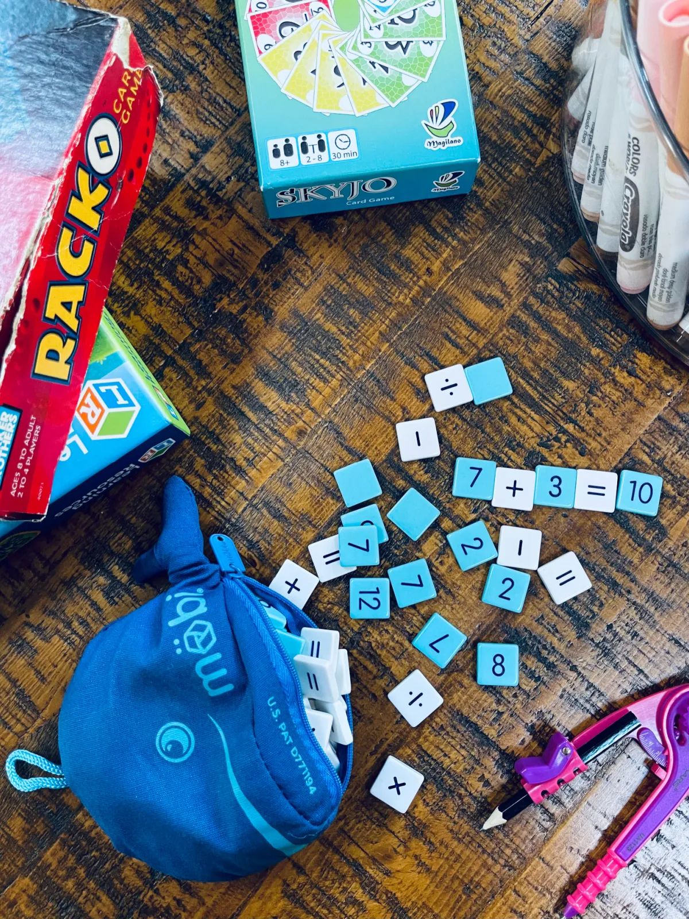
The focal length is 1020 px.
The camera is separated from the crayola marker @ 615,162 by 0.41 meters.
The camera is separated from the white marker barrel @ 638,200 by 0.41 meters.
The span of the teal number tile @ 439,641 from edge to edge is 0.02 meters.
